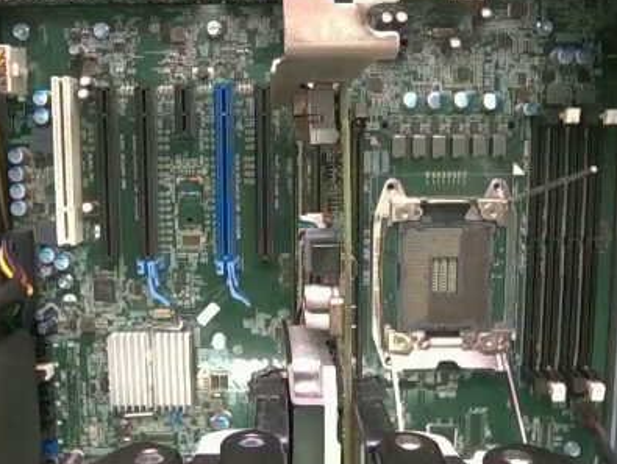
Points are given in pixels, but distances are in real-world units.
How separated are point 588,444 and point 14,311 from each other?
1.025 ft

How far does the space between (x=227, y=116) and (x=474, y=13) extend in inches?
5.40

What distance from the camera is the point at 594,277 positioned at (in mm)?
333

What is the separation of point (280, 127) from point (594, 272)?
7.21 inches

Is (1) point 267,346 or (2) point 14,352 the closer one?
(2) point 14,352

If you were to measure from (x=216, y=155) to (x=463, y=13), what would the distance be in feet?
0.479

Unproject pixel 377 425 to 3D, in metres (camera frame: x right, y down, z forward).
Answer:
(0.014, 0.039, 0.128)

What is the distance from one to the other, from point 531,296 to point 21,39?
0.300 m

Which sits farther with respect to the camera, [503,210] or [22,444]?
[503,210]

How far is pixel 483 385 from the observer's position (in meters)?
0.342

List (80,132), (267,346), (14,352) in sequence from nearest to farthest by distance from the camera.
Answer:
(14,352)
(80,132)
(267,346)

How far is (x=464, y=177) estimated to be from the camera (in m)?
0.326

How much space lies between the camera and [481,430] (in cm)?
34.5

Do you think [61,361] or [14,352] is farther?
[61,361]

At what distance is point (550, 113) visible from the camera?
309mm

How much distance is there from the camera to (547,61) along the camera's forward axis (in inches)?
12.62

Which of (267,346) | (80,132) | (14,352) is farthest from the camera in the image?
(267,346)

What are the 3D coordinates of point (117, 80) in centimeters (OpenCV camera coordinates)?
(-9.9, -7.9, 31.3)

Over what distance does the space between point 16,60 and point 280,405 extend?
0.798ft

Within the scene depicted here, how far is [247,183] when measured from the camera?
0.320 metres

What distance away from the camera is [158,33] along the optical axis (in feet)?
1.019

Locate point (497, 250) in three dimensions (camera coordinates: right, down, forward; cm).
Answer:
(10.0, 1.0, 33.2)

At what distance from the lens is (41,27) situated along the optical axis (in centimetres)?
30.7
